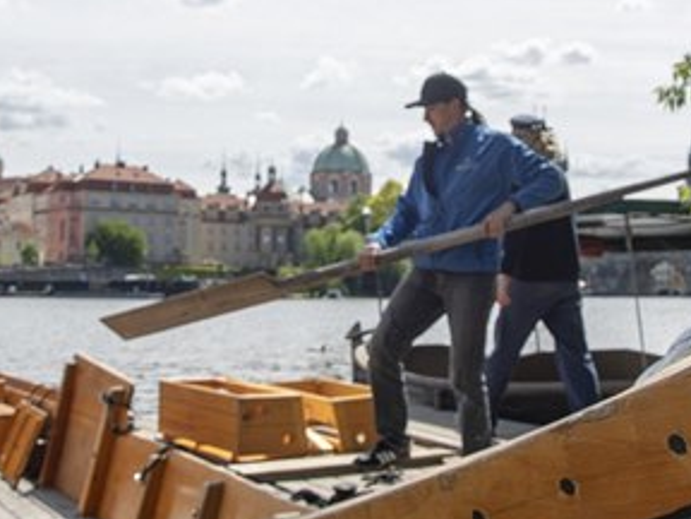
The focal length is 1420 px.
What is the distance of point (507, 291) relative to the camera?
7.96 metres

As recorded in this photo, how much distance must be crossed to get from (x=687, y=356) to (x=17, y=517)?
15.1 feet

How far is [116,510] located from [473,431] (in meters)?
1.72

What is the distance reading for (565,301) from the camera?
795cm

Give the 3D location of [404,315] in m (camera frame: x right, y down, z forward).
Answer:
(0.28, 0.27, 6.82)

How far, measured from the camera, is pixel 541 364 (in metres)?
14.0

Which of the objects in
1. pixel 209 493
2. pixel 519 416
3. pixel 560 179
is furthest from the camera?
pixel 519 416

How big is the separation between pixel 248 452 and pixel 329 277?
107cm

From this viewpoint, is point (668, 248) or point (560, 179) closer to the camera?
point (560, 179)

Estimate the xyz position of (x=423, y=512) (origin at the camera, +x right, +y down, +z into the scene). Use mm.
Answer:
(193, 624, 3524)

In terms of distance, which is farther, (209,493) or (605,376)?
(605,376)

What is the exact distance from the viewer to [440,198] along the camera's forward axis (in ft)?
22.2

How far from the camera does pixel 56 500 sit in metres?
7.30

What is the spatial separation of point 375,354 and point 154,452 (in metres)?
1.34

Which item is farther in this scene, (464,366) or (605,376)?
(605,376)

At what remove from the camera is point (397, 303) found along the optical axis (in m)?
6.86

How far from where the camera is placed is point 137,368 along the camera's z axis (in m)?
36.5

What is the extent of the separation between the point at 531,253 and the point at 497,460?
15.3 feet

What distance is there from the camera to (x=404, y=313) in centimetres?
682

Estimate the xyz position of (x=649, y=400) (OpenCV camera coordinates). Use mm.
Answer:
(622, 288, 2899)

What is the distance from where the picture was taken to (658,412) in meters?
2.89

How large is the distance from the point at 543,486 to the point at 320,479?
3.49 m

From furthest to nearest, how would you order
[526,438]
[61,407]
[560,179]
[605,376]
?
[605,376] > [61,407] > [560,179] > [526,438]
